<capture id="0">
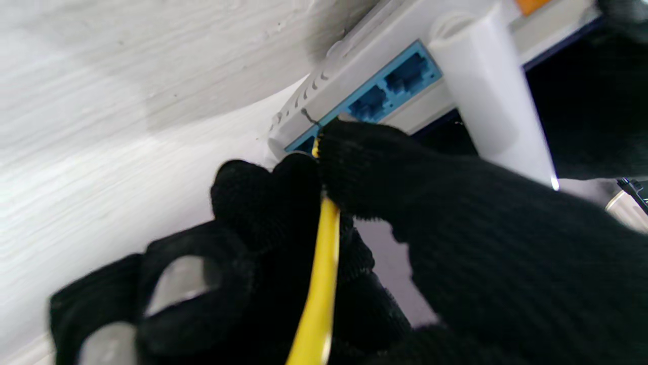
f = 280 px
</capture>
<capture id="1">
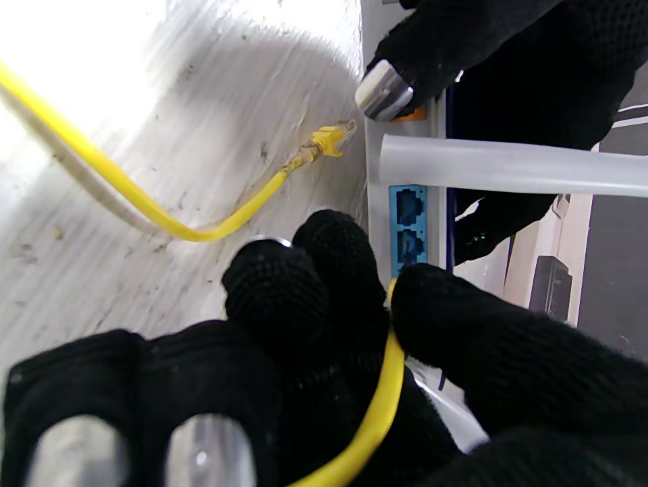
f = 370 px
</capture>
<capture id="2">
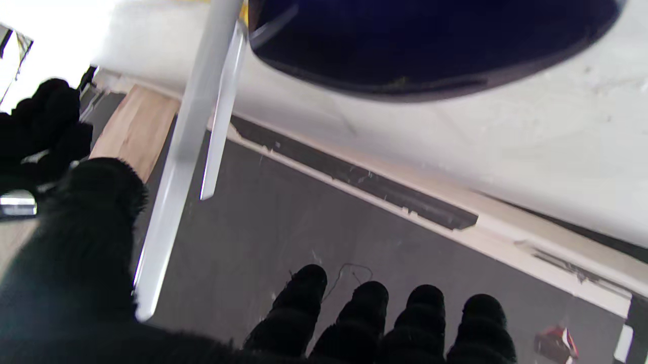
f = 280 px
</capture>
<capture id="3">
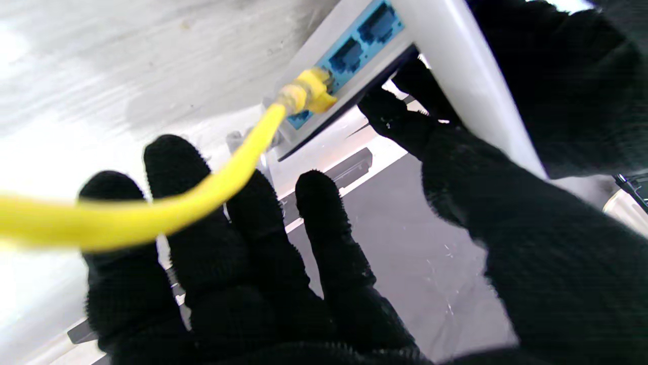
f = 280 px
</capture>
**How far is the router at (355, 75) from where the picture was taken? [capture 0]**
approx. 11.3 centimeters

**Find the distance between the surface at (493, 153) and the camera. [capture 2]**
approx. 29.5 centimeters

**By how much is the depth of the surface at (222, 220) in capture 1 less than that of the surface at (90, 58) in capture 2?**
50.7 centimeters

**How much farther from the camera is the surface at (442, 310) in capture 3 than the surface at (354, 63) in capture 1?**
31.1 centimeters

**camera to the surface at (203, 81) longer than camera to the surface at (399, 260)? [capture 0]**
nope

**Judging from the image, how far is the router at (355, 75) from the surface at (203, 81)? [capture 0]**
approx. 7.0 centimeters

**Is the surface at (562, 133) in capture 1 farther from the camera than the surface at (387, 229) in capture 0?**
nope

